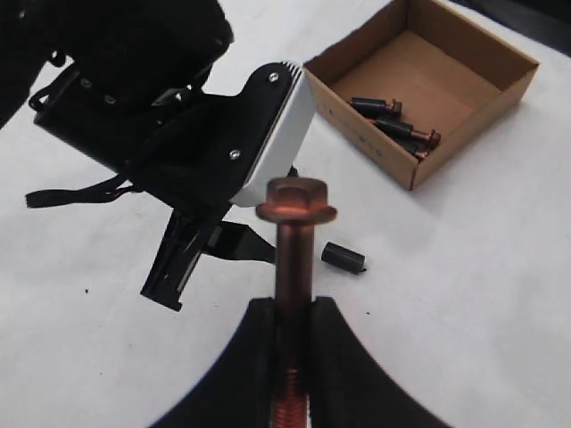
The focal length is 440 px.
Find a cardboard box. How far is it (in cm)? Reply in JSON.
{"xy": [417, 53], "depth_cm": 44.8}
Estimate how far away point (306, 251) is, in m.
0.099
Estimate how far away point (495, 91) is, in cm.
41.9
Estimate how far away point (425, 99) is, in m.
0.423
